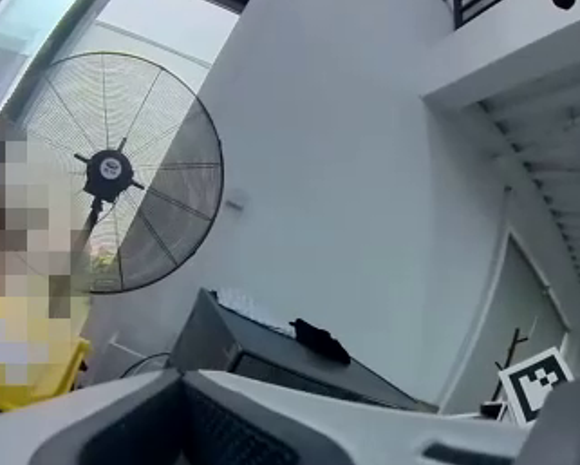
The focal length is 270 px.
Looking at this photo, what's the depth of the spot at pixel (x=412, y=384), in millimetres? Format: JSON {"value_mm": 1726}
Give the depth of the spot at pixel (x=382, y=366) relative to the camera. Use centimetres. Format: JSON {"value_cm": 158.3}
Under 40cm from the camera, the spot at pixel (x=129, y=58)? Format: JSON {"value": false}
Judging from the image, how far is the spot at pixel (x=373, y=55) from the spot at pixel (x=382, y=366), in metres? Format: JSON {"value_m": 1.816}
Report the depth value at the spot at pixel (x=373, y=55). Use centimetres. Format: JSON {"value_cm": 158.8}
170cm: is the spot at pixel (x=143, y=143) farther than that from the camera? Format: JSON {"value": false}
